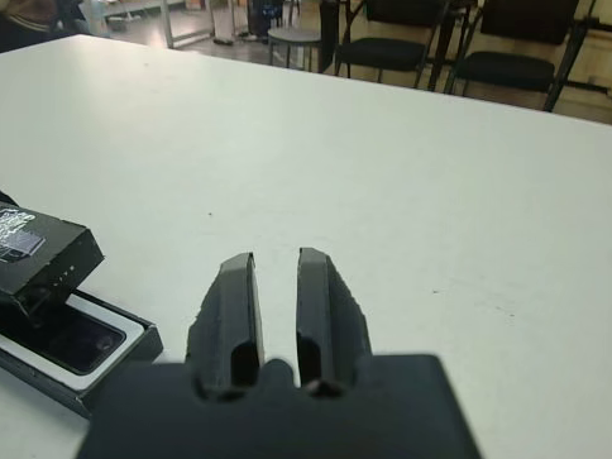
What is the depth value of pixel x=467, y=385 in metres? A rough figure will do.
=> about 0.19 m
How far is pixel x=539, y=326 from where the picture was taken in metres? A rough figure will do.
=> about 0.22 m
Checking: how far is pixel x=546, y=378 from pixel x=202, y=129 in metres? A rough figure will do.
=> about 0.40 m
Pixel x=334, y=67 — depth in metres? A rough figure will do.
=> about 2.48 m
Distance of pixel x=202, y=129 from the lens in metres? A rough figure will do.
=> about 0.45 m
